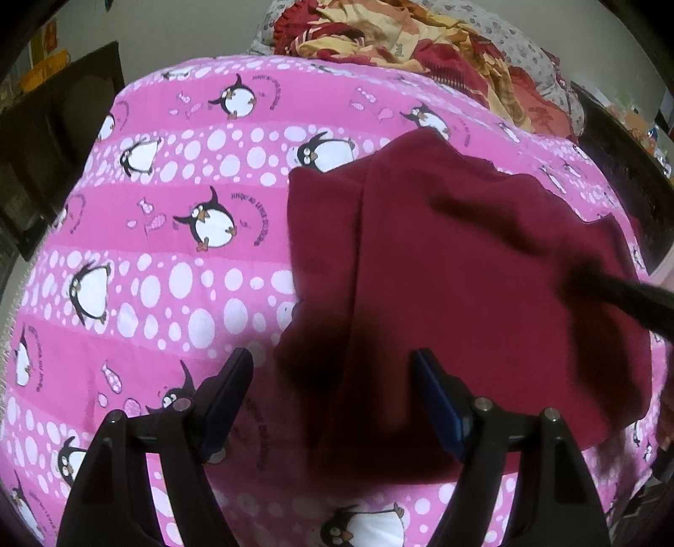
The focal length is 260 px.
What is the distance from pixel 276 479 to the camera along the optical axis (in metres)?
0.11

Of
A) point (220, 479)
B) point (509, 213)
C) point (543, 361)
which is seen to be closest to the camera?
point (220, 479)

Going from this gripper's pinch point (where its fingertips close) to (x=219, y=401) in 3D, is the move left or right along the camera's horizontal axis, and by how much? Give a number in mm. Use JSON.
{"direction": "left", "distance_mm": 40}

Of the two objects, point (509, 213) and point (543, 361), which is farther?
point (509, 213)

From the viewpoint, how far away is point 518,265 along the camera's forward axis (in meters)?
0.16

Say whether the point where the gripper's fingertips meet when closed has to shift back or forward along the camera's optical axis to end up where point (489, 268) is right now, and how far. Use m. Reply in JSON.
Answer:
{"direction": "forward", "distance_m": 0.024}

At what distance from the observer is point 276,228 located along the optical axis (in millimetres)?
183

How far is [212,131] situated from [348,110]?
130 millimetres

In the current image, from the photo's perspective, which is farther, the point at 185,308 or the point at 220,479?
the point at 185,308

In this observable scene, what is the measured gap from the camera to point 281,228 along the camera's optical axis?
0.603 ft

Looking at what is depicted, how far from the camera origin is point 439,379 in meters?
0.09

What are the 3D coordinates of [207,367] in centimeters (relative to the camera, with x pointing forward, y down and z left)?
(13.3, 5.0, 7.3)

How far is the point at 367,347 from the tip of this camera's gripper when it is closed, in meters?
0.02

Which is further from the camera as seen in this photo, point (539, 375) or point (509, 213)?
point (509, 213)

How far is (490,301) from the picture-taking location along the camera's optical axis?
5.69 inches

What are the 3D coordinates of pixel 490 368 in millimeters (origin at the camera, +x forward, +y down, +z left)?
(124, 50, -92)

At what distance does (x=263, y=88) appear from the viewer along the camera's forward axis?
0.637ft

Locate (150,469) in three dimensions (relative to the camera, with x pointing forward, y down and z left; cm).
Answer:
(9.4, 11.2, 10.9)

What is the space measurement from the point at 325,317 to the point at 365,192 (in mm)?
87

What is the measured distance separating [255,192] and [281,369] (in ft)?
0.45

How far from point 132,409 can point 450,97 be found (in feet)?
1.68

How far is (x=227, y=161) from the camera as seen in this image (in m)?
0.20

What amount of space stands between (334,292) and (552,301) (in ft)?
0.56

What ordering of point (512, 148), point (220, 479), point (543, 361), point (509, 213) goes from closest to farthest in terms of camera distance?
point (220, 479)
point (543, 361)
point (509, 213)
point (512, 148)

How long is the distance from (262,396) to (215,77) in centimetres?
30.4

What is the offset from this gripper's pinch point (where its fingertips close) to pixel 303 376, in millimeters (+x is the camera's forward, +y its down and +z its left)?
(3, 16, 16)

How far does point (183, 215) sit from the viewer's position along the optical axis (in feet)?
0.57
